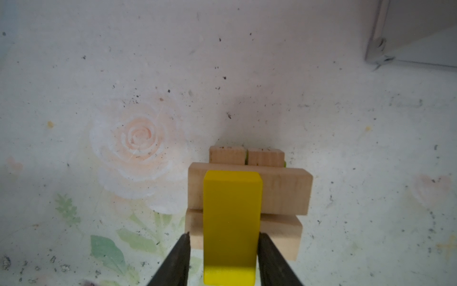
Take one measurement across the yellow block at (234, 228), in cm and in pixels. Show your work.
True size ~ 2.9 cm
Opposite edges: (203, 227), (259, 229)
Apparent size = sqrt((259 - 203)**2 + (229 - 227)**2) = 56 px
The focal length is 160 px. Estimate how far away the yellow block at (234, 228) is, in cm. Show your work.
Depth = focal length * true size / apparent size = 160 * 2.9 / 56 = 8.3 cm
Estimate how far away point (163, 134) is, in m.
0.152
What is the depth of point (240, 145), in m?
0.151
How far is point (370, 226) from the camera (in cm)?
16.2
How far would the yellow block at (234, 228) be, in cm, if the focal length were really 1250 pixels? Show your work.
Depth = focal length * true size / apparent size = 1250 * 2.9 / 56 = 64.7 cm
